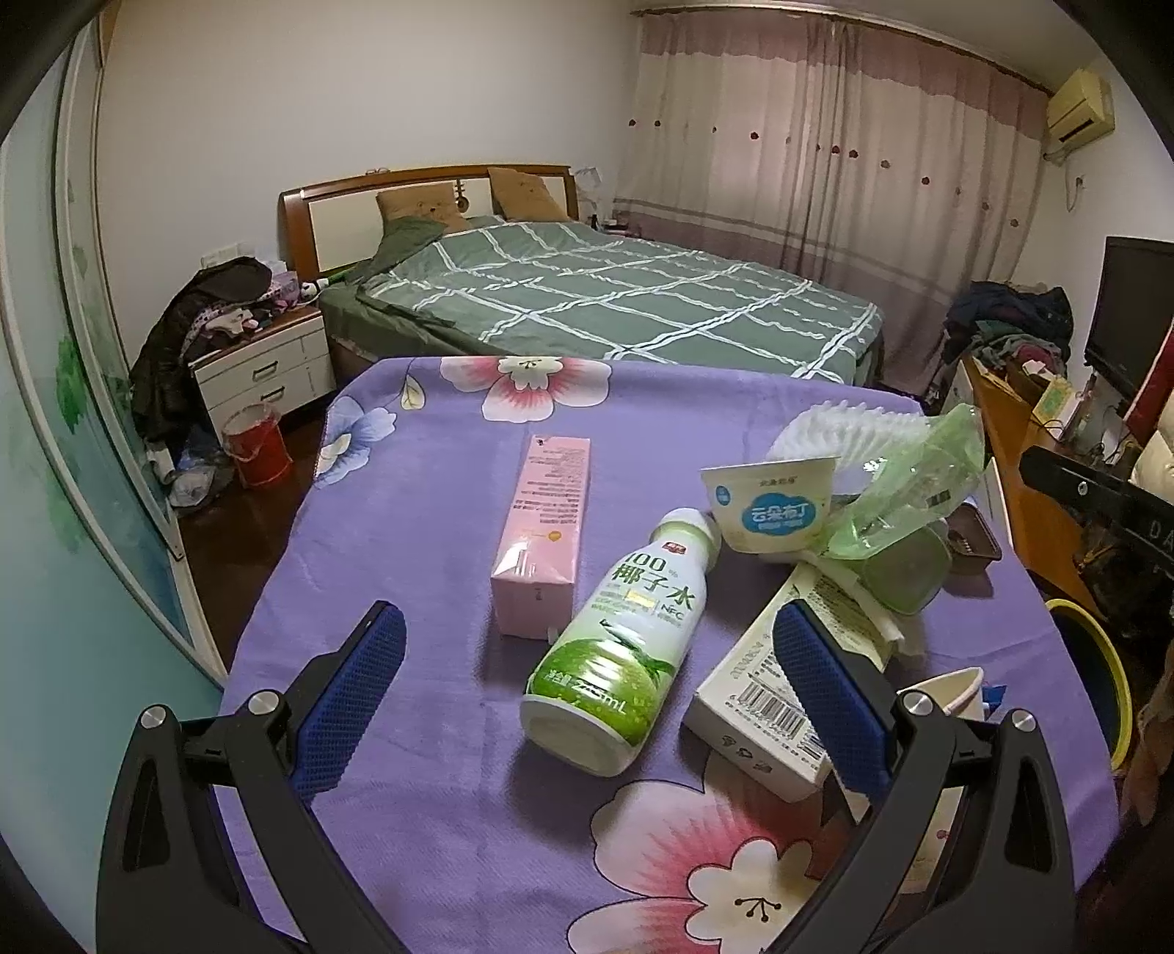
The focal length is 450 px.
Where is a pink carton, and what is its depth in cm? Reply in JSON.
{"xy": [541, 522], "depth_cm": 22.9}
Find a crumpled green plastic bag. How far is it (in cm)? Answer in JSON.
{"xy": [910, 500], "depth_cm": 18.7}
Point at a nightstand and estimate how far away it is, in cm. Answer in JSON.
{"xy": [265, 368], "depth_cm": 137.6}
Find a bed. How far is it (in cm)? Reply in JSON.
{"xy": [610, 294], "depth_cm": 138.0}
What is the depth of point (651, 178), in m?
2.78
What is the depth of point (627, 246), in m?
2.19
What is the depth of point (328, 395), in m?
1.68
